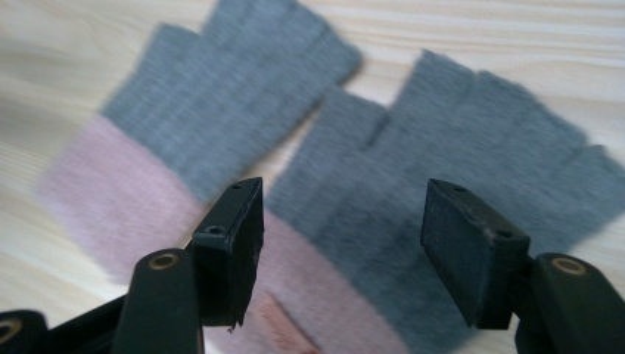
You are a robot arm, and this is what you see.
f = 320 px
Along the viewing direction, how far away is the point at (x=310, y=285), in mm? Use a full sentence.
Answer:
Looking through the camera, the point at (x=310, y=285) is about 117 millimetres away.
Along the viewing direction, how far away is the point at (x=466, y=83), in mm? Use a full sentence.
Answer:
Looking through the camera, the point at (x=466, y=83) is about 131 millimetres away.
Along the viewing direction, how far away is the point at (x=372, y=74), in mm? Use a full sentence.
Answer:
Looking through the camera, the point at (x=372, y=74) is about 152 millimetres away.
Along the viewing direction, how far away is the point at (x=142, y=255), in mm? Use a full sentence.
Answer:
Looking through the camera, the point at (x=142, y=255) is about 137 millimetres away.
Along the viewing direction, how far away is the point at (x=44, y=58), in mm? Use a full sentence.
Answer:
Looking through the camera, the point at (x=44, y=58) is about 215 millimetres away.
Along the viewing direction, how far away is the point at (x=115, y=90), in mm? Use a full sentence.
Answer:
Looking through the camera, the point at (x=115, y=90) is about 191 millimetres away.
